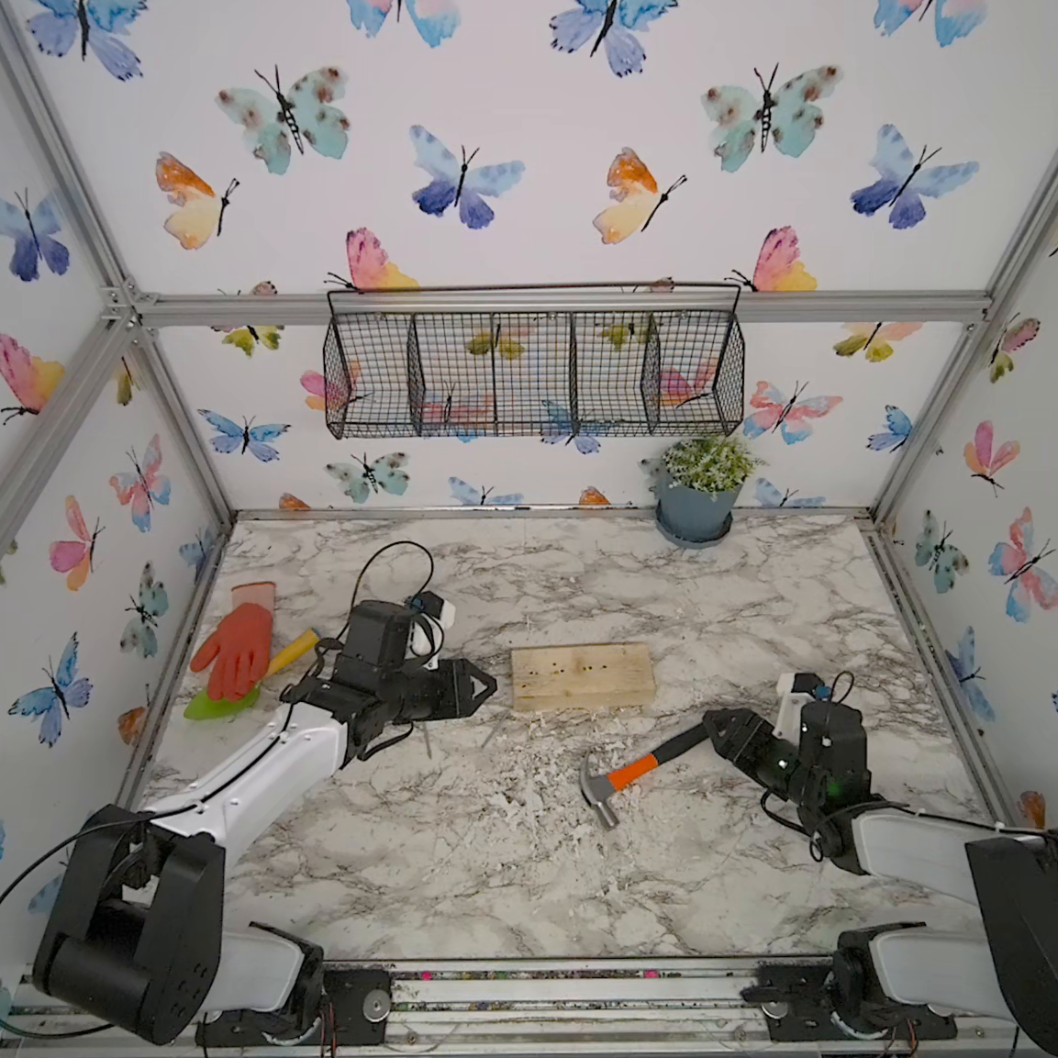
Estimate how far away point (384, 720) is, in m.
0.680
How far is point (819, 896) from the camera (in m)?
0.831
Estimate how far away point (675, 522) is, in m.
1.175
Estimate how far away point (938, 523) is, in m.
1.123
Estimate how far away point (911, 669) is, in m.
1.033
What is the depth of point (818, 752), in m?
0.726
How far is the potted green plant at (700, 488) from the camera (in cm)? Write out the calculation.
Real size ~ 12.7 cm
Endpoints: (663, 473), (738, 503)
Size in pixels = sqrt((738 - 663)**2 + (503 - 473)**2) = 81 px
Focal length ~ 690 px
Depth = focal length * real size / size in pixels = 690 * 12.7 / 81 = 108.2 cm
